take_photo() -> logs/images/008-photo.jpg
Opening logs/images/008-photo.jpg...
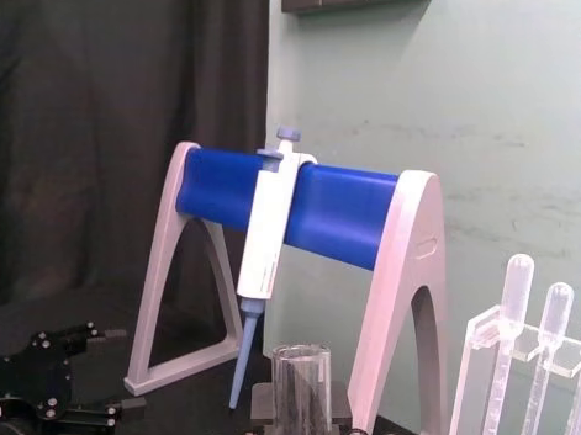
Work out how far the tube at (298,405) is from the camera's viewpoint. Maybe 5.4 in.
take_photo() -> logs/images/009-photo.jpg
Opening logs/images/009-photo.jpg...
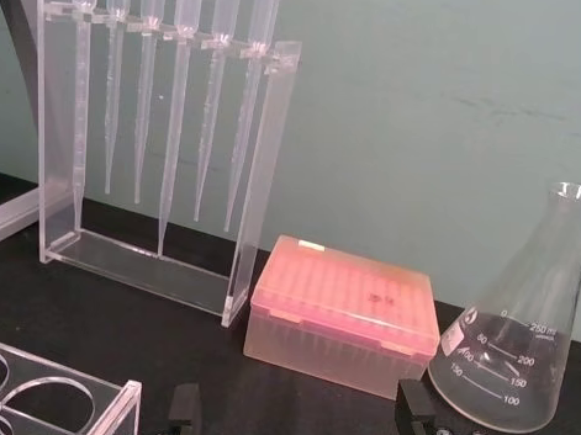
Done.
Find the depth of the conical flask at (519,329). The camera is 11.5 in from the conical flask at (519,329).
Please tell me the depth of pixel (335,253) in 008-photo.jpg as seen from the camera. I'd estimate 14.5 in.
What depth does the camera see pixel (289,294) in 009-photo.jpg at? The camera is 11.7 in from pixel (289,294) in 009-photo.jpg.
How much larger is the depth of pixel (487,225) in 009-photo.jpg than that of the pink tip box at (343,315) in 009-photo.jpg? 17.3 in, approximately.
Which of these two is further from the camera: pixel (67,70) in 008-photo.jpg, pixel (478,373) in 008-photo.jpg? The farther one is pixel (67,70) in 008-photo.jpg.
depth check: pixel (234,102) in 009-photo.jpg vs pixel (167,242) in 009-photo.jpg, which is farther Pixel (234,102) in 009-photo.jpg is farther.
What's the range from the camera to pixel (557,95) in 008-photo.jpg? Roughly 24.7 in.
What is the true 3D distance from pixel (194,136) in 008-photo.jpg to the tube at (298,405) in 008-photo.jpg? Estimated: 30.7 in.
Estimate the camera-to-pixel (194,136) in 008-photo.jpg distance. The depth is 34.3 in.
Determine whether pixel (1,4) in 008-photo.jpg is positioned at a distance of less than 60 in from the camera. Yes.
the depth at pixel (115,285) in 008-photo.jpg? The camera is 32.7 in from pixel (115,285) in 008-photo.jpg.
